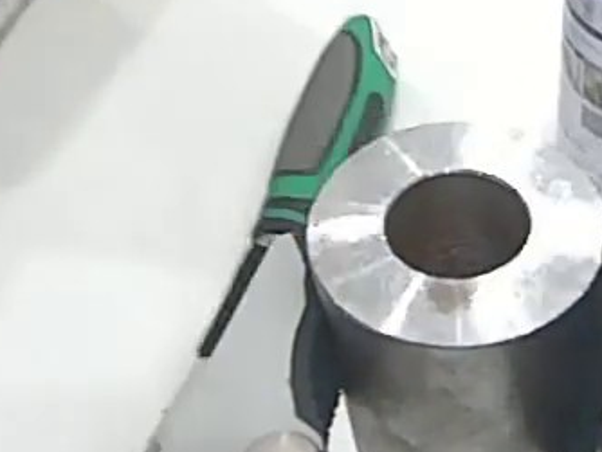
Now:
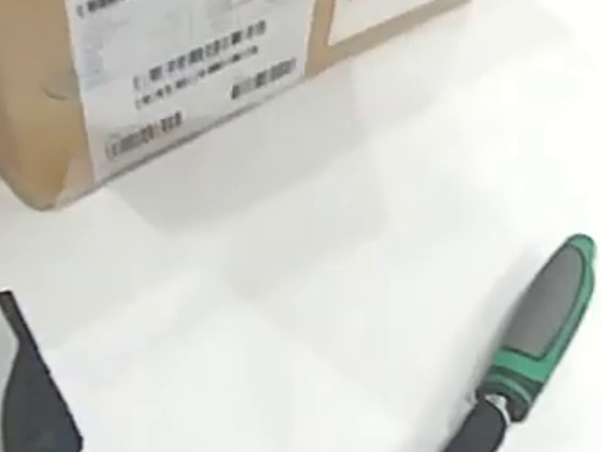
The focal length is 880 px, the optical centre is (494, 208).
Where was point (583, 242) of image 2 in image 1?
[358, 23]
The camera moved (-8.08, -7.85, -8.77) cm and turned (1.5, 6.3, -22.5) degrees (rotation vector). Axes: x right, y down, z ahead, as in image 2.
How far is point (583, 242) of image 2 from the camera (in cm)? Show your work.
Match in image 1: (358, 23)
Lens distortion: small
Corrected for the turn = (358, 23) rotated by (-1.5, -6.3, 22.5) degrees = (339, -14)
Parallax in y = -14 - 242 = -256 px
Pixels from centre = -14 - 208 = -222 px
Depth = (focal length * move down - pixels from centre * move ahead) / parallax = (880 * (-7.85) - (-222) * (-8.77)) / (-256) = (-6908 - 1946.94) / (-256) = -8854.94 / (-256) = 34.6 cm
